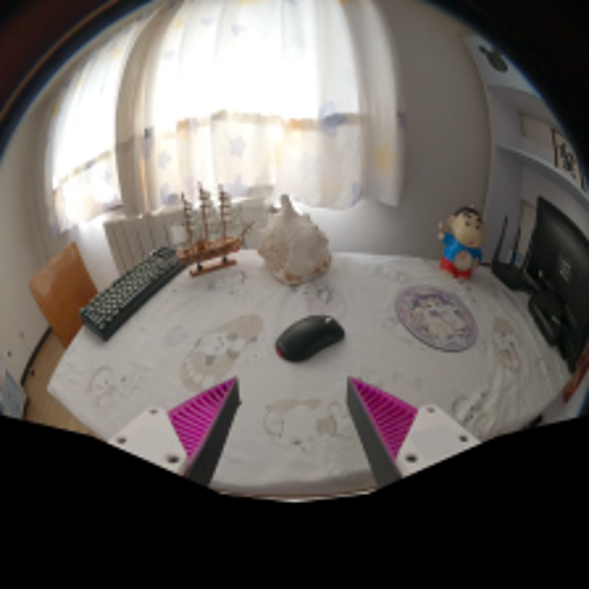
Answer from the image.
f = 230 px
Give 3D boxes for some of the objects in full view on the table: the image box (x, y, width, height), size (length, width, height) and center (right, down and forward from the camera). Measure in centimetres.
1. black computer mouse: [276, 316, 68, 47]; [11.7, 5.2, 3.0]; [2.7, 7.4, 38.5] cm

